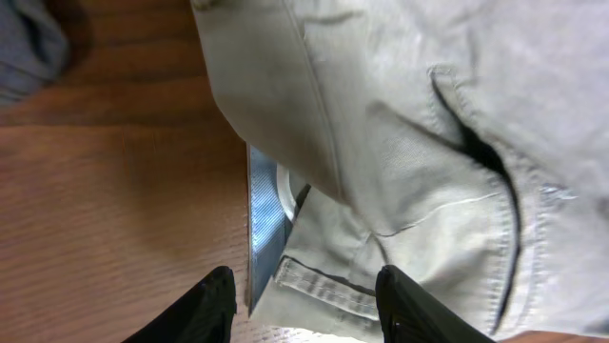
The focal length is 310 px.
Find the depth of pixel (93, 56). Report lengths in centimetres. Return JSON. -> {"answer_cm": 12.7}
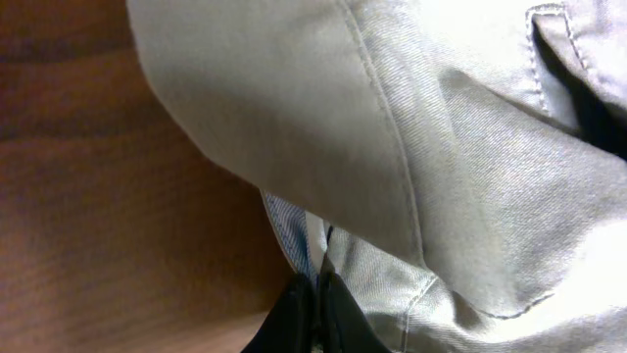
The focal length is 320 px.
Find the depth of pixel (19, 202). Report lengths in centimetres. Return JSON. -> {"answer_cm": 8.1}
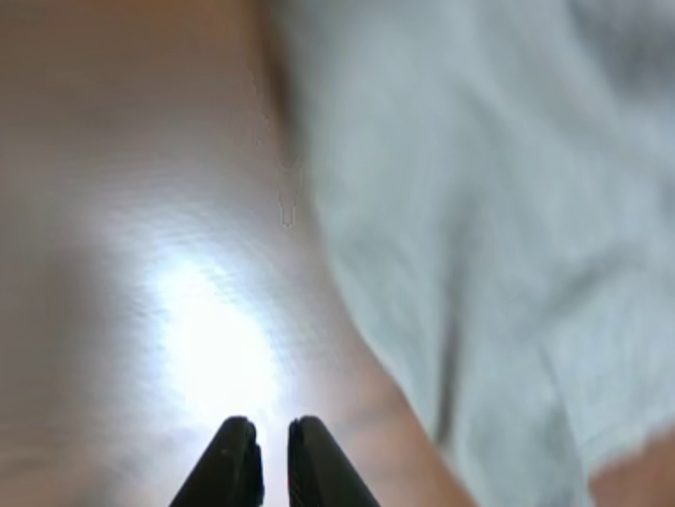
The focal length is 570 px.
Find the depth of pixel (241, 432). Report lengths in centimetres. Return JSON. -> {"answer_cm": 8.3}
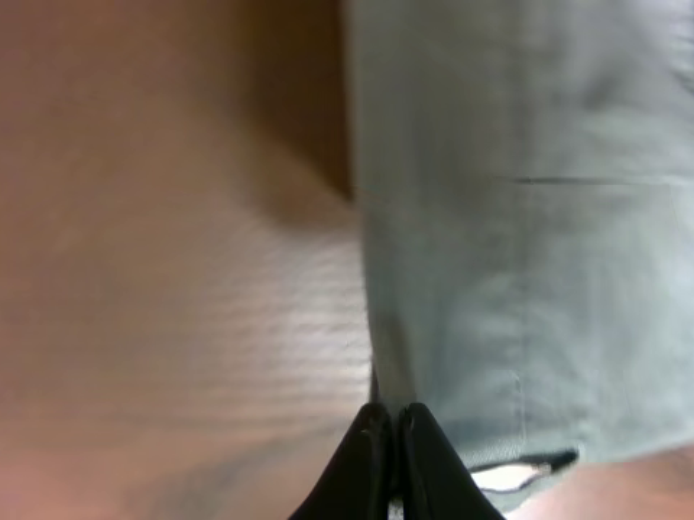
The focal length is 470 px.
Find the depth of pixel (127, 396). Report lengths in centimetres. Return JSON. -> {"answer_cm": 18.3}
